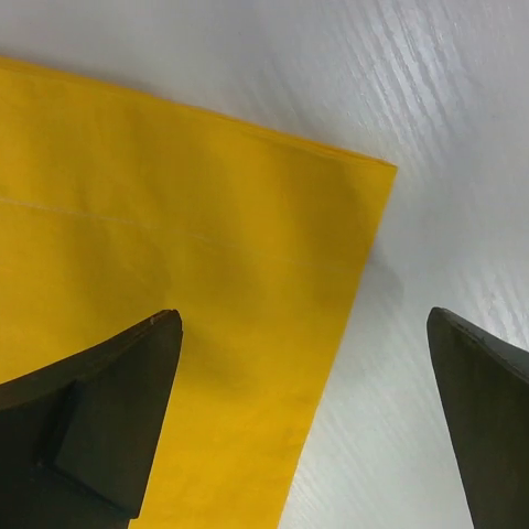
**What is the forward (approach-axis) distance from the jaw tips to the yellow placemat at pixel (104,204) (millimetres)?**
24 mm

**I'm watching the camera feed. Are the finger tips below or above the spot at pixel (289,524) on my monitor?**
Above

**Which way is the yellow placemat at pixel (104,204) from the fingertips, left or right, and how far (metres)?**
Left: 0.066 m

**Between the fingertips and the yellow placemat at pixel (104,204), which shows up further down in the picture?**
The fingertips

